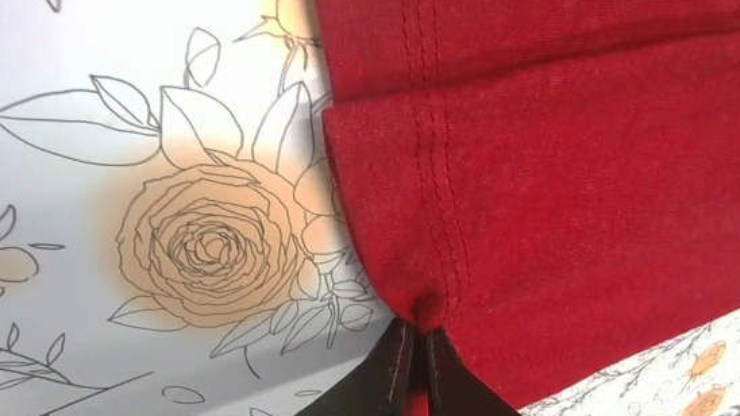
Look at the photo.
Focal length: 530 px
How far must the jaws travel forward to reach the level of the cloth seen at [596, 142], in centimetres? Number only.
3.3
Lateral shift needed to align the end effector with the cloth seen at [596, 142], in centimetres? Number only. Positive means right.
+4.7
